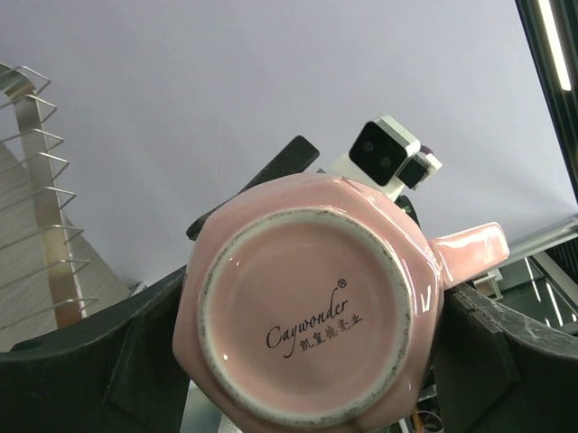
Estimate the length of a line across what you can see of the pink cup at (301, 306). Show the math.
Physical size ≈ 6.4 cm
Opposite edges: (187, 272), (430, 345)
Apparent size = √((430 - 187)² + (345 - 272)²) = 254 px
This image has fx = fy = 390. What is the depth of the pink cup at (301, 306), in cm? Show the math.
Distance from the camera = focal length · physical size / apparent size = 390 · 6.4 / 254 = 9.8 cm
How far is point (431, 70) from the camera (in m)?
0.694
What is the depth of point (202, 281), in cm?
9.6
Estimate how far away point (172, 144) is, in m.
0.761
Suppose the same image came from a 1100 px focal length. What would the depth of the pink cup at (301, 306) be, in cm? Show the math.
Distance from the camera = focal length · physical size / apparent size = 1100 · 6.4 / 254 = 27.7 cm
